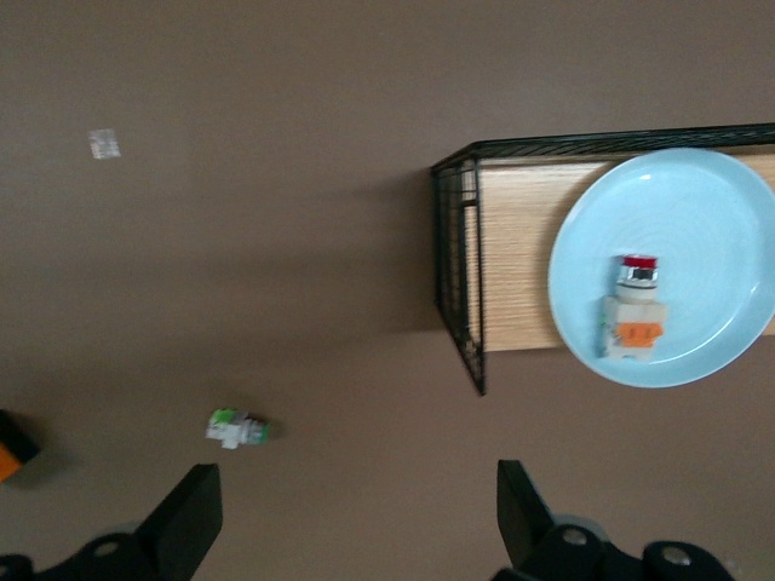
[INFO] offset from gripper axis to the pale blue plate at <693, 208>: right by 24 centimetres, up by 11 centimetres
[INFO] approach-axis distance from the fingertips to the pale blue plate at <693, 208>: 20 centimetres
